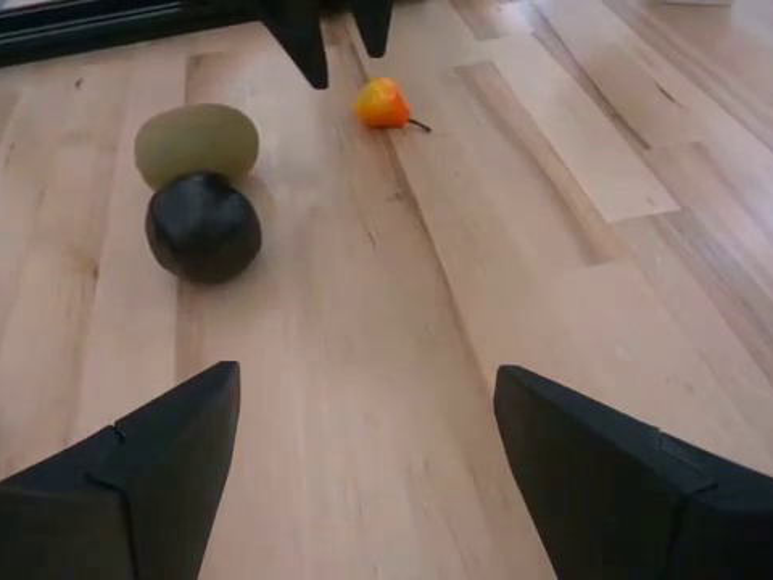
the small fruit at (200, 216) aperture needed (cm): 5.4
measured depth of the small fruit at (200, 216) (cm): 24.8
